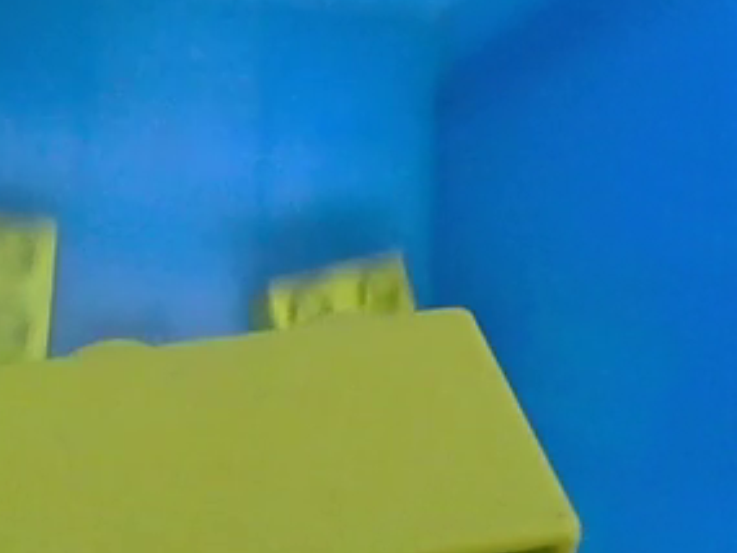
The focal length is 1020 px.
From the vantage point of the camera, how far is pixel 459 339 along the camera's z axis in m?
0.070

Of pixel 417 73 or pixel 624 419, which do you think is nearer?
pixel 624 419

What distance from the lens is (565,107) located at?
20.5 cm

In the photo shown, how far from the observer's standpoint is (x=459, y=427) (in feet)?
0.209

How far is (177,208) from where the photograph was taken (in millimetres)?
224

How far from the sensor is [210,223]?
226mm

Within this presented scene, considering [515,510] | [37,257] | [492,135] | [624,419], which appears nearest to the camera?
[515,510]

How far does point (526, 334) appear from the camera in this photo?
21.0 centimetres

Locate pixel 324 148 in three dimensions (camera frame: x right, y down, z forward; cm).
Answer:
(-1.1, -2.9, 23.7)

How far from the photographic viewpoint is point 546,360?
0.663 feet

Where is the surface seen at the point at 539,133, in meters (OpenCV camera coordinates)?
(0.034, -0.029, 0.213)

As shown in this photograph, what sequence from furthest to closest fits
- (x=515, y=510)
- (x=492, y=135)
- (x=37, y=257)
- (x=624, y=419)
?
(x=492, y=135), (x=37, y=257), (x=624, y=419), (x=515, y=510)

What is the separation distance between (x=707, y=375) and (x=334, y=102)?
0.113 m

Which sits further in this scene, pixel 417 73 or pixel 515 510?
pixel 417 73

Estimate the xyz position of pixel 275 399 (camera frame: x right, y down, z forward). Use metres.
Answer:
(-0.006, 0.008, 0.065)

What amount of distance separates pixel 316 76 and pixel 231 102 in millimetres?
21

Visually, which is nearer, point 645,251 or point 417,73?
point 645,251

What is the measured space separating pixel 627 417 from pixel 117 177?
0.383 ft

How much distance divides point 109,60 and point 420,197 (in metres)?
0.078

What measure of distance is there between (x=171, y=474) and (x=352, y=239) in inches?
7.04

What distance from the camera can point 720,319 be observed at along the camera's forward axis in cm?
15.9

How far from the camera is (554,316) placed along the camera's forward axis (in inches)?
7.95

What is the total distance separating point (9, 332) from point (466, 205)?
10.5 cm
